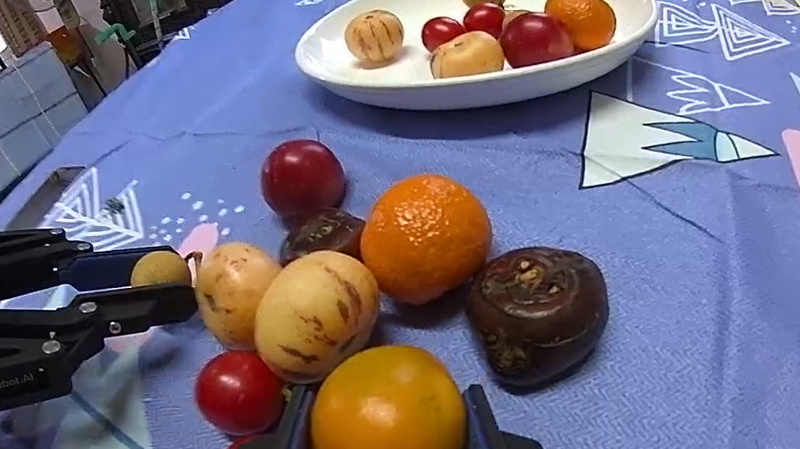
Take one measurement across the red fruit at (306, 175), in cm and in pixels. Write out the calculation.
Real span ≈ 4.0 cm
Edges: (261, 190), (340, 164)
Apparent span = √((340 − 261)² + (190 − 164)²) = 83 px
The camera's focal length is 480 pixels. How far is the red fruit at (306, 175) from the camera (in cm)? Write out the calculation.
Distance from the camera = focal length × real span / apparent span = 480 × 4.0 / 83 = 23.1 cm
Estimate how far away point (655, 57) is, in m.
0.255
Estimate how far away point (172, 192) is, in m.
0.295
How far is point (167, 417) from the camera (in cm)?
17.2
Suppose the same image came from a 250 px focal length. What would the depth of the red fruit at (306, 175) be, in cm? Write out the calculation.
Distance from the camera = focal length × real span / apparent span = 250 × 4.0 / 83 = 12.0 cm
